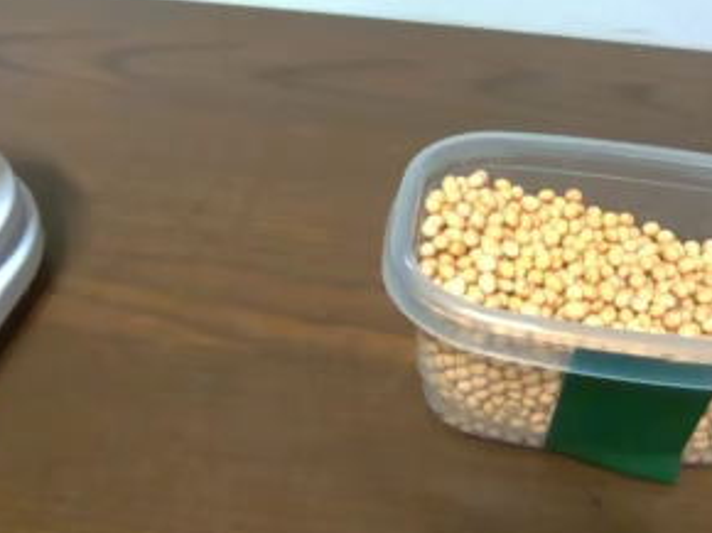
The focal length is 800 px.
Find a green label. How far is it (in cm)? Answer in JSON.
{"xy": [627, 421], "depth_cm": 26.5}
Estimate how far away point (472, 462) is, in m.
0.29
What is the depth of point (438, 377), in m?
0.28
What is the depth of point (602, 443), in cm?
28.0
